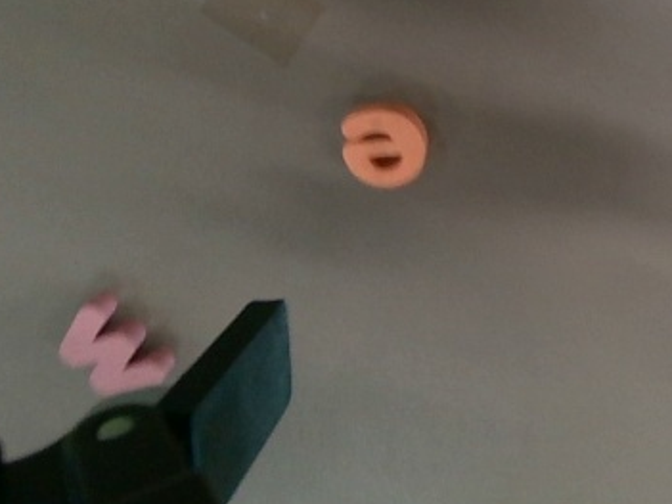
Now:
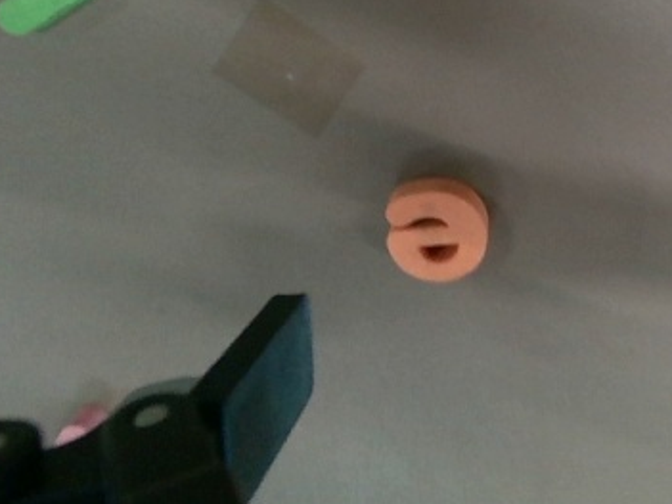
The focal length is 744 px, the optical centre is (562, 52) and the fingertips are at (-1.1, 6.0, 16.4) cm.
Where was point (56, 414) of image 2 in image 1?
[75, 299]
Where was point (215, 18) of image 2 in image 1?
out of view
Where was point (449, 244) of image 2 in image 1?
[394, 156]
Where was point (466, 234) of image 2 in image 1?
[408, 149]
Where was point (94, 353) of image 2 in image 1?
[102, 247]
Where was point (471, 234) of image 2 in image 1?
[413, 149]
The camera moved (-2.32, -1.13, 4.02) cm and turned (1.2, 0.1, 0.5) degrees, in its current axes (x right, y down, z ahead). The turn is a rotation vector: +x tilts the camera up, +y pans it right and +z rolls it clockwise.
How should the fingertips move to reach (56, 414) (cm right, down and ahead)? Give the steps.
Match in image 1: (75, 299)
Lens distortion: small
With the camera's turn undone = (75, 299) rotated by (-1.2, -0.1, -0.5) degrees = (72, 321)
Shift in y = 321 − 414 = -93 px
Pixels from centre = 321 − 52 = 269 px
Depth = (focal length × move down − pixels from centre × move ahead) ÷ shift = (744 × (-1.13) − 269 × 4.02) ÷ (-93) = (-840.72 − 1081.38) ÷ (-93) = -1922.1 ÷ (-93) = 20.7 cm
Right of the camera ≈ -14.3 cm
Down from the camera ≈ 10.2 cm
Offset = (right, down, depth) − fingertips = (-14.3, 10.2, 20.7) − (-1.1, 6.0, 16.4) = (-13.2, 4.2, 4.3) cm
Is that point where the fingertips would close? no
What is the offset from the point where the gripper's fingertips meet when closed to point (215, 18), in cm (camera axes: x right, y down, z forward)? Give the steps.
Match in image 1: out of view, so can't triangulate
Depth by eye ≈ 17.5 cm
Right of the camera = (x − centre x) × depth ÷ focal length = (215 − 562) × 17.5 ÷ 744 = -8.2 cm
Down from the camera = (y − centre y) × depth ÷ focal length = (18 − 52) × 17.5 ÷ 744 = -0.8 cm
Offset = (right, down, depth) − fingertips = (-8.2, -0.8, 17.5) − (-1.1, 6.0, 16.4) = (-7.1, -6.8, 1.1) cm
Is that point where the fingertips would close? no
